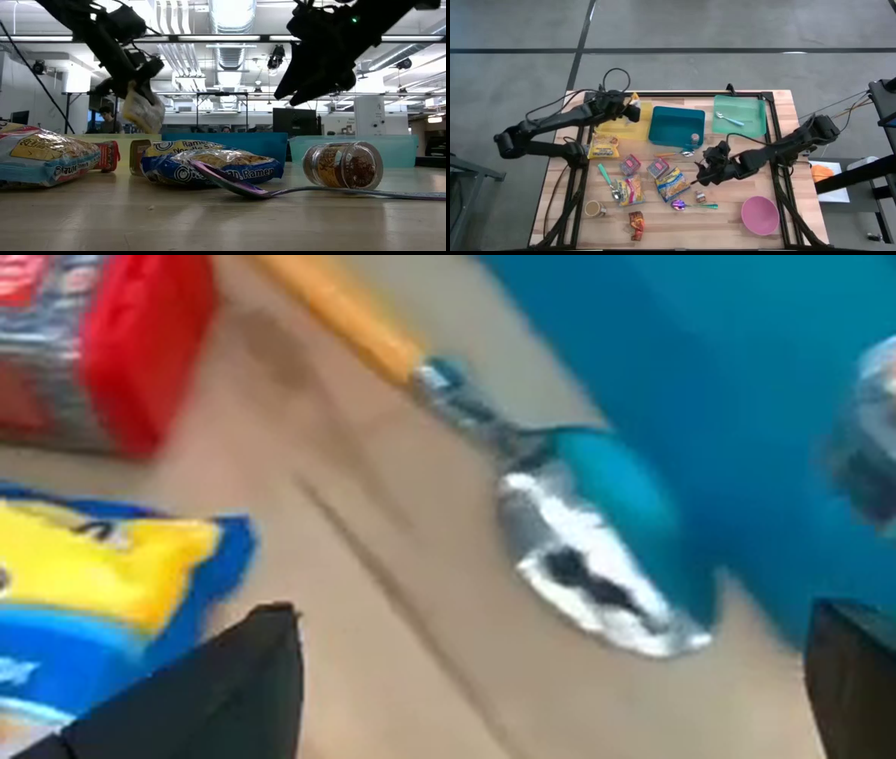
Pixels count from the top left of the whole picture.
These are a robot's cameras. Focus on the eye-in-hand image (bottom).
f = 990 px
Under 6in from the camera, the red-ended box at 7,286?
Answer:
No
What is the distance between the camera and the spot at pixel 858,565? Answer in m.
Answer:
0.180m
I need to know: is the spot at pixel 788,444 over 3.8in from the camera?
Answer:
Yes
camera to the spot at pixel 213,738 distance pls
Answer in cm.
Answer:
8.0cm
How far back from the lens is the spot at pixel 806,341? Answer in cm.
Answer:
26.9cm
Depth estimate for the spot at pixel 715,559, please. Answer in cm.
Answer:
23.3cm
